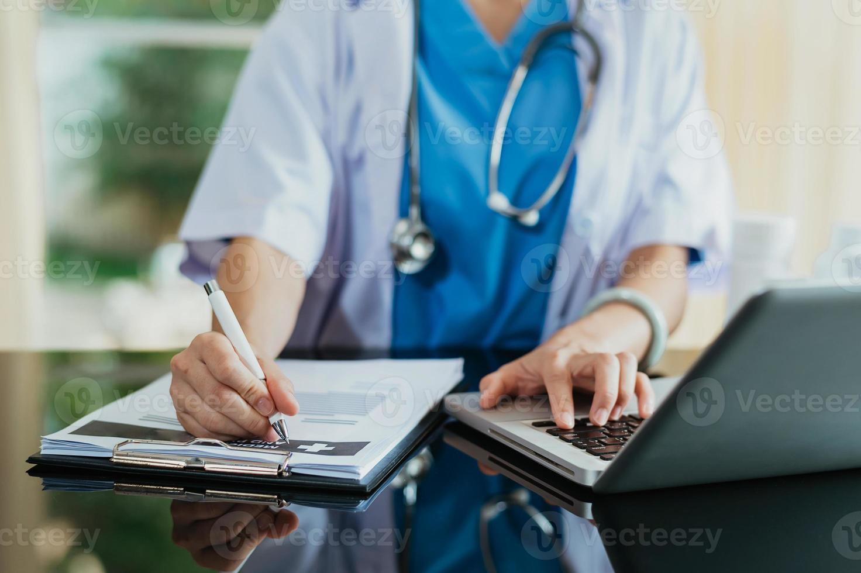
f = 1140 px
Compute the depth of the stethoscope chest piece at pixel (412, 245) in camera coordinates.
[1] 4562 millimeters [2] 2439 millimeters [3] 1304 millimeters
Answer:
3
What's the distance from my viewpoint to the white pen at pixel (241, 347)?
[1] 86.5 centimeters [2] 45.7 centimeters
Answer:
1
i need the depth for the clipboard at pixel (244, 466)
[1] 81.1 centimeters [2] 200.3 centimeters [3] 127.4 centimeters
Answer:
1
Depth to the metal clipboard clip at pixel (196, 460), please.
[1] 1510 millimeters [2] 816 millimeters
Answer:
2
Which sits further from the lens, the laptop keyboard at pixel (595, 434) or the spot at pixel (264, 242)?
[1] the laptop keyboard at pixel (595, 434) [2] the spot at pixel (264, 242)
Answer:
2
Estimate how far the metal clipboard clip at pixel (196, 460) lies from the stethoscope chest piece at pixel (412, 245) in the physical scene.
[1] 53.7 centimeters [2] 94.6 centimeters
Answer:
1
